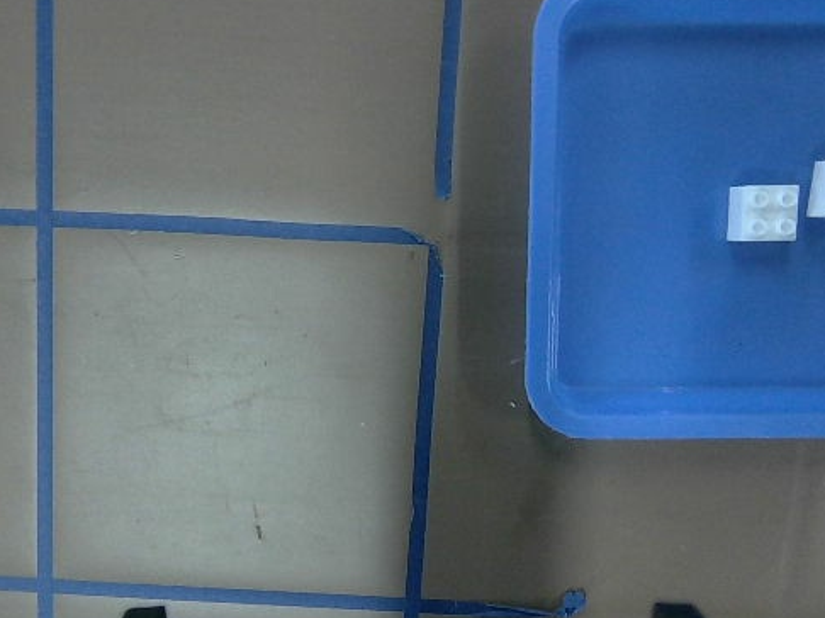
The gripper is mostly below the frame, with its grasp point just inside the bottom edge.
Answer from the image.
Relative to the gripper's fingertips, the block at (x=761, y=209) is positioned 22.3 cm right, 9.6 cm up and 30.2 cm forward.
